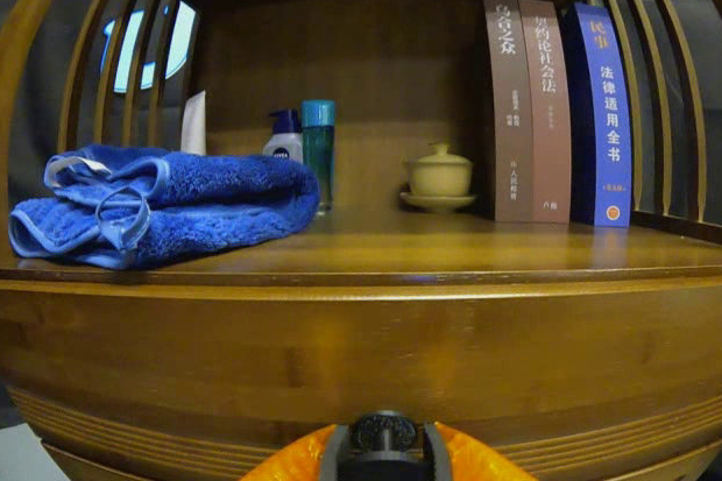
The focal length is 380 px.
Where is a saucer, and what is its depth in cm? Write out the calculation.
Location: (439, 204)
Endpoints: (404, 201), (468, 204)
Apparent span = √((468 - 404)² + (204 - 201)²) = 64 px
True span ≈ 6.7 cm
Depth = focal length × true span / apparent span = 380 × 6.7 / 64 = 39.8 cm
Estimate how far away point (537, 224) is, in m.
0.31
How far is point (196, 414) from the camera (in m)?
0.14
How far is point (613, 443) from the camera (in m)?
0.14
